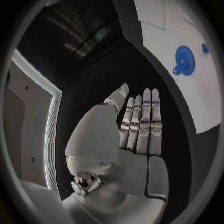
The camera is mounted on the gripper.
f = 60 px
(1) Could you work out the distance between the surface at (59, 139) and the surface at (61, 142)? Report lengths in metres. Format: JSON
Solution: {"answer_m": 0.106}
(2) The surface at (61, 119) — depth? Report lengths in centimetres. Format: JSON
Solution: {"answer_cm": 117.8}
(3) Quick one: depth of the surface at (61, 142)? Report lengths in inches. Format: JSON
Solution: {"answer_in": 40.7}
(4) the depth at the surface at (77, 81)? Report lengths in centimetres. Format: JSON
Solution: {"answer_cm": 125.3}
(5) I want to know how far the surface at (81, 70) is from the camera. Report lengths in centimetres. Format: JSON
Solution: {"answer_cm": 130.1}
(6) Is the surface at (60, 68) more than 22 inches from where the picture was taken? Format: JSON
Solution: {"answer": true}
